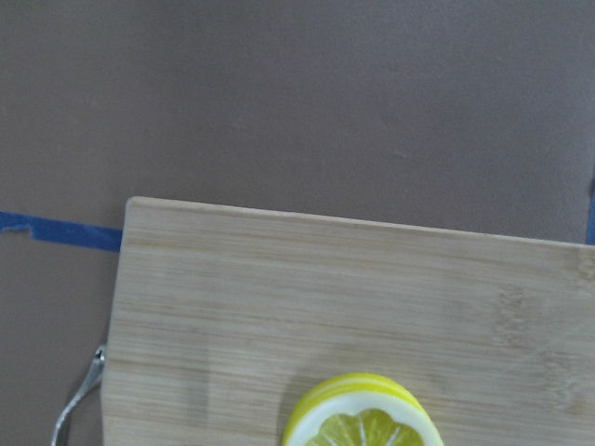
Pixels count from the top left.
Checking: how far is the surface at x=510, y=392 from the surface at x=265, y=393? Tell me briefly.

Straight line: 9.9 cm.

Find out if the surface at x=265, y=393 is farther than 8 cm from the camera
Reply YES or NO.

YES.

What is the distance between the camera and the surface at x=21, y=259? Tell me briefly.

About 20.0 cm from the camera.

What's the distance from my viewpoint to the surface at x=299, y=340? Tell me briefly.

Looks like 17.7 cm.

Estimate depth: the surface at x=223, y=180. Answer in a sentence.

It's about 19.9 cm away.

What's the depth to the surface at x=510, y=392? Answer in a sentence.

I'd estimate 17.2 cm.

What's the camera's distance to the surface at x=141, y=313? Tell me briefly.

Depth: 18.1 cm.

